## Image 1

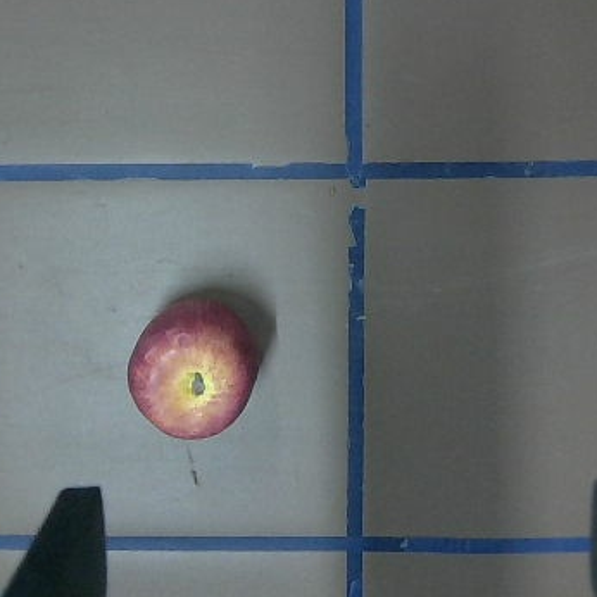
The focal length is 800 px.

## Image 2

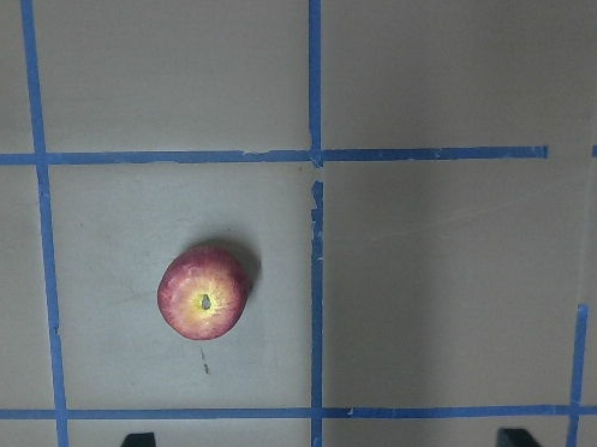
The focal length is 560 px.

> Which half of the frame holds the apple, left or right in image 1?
Left
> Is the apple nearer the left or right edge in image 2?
Left
